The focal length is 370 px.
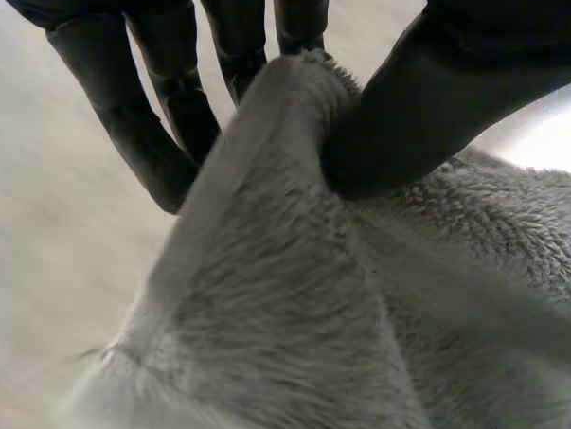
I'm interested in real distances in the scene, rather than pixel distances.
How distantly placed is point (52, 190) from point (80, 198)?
0.129 ft

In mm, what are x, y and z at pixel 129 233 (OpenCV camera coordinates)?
(-239, 29, 567)

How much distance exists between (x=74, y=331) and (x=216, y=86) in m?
0.438

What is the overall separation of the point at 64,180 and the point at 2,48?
0.668 ft

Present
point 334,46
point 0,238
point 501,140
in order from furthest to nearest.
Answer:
point 501,140, point 334,46, point 0,238

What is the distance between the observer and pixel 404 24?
71.5cm

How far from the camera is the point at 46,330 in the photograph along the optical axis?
1.746ft

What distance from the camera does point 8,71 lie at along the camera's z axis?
0.529 meters

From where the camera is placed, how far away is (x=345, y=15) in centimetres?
68.0

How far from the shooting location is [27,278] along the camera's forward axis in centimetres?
52.8

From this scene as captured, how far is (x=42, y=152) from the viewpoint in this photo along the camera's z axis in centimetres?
53.8

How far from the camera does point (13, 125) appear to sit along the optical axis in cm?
52.9

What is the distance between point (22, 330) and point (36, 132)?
286mm

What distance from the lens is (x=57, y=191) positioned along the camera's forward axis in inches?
21.33

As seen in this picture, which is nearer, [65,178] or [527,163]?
[65,178]

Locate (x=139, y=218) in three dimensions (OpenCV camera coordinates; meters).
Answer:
(-0.225, 0.006, 0.572)
